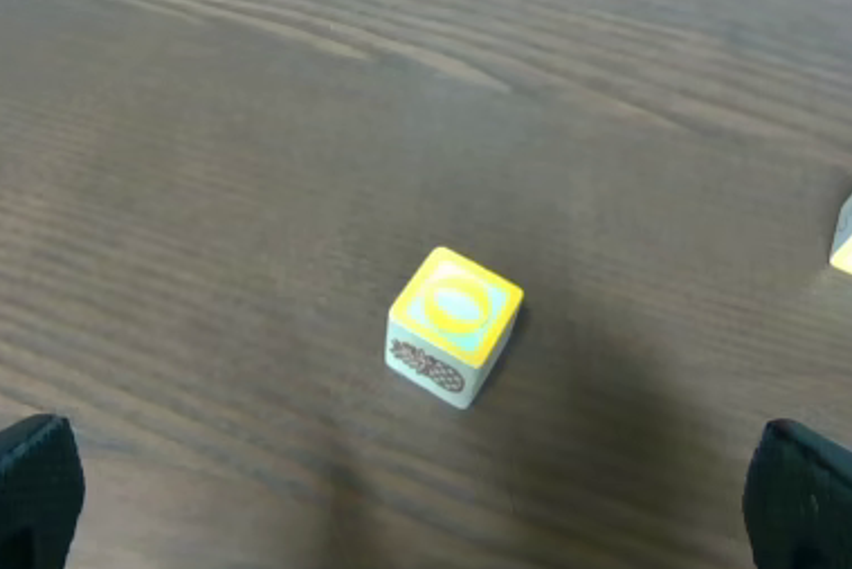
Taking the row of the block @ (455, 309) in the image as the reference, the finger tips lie below it.
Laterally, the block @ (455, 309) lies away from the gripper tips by 14 millimeters to the right.
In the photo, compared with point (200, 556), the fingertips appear higher.
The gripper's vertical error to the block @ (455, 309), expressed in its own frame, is 46 millimeters down.
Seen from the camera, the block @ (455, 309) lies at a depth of 206 millimeters.
